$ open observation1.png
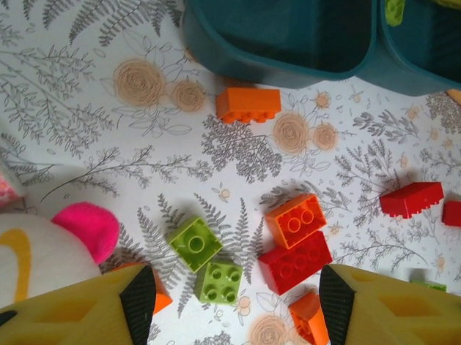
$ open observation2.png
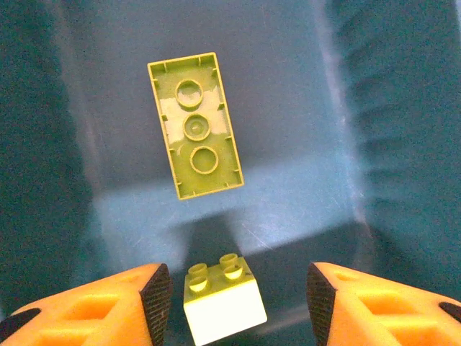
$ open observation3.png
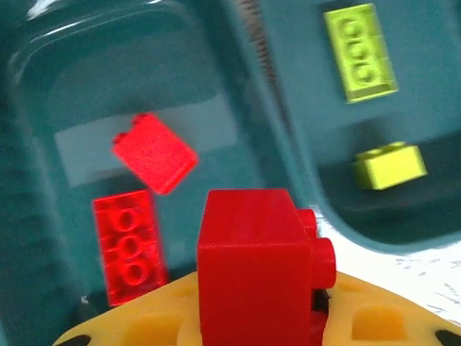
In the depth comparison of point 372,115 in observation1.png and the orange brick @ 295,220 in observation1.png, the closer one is the orange brick @ 295,220 in observation1.png.
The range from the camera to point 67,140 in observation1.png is 0.21 meters.
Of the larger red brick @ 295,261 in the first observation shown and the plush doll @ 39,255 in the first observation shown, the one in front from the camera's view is the plush doll.
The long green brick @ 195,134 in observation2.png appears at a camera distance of 0.13 meters.
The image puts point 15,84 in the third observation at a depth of 0.25 meters.
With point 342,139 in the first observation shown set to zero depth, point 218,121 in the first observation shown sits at -0.05 meters.
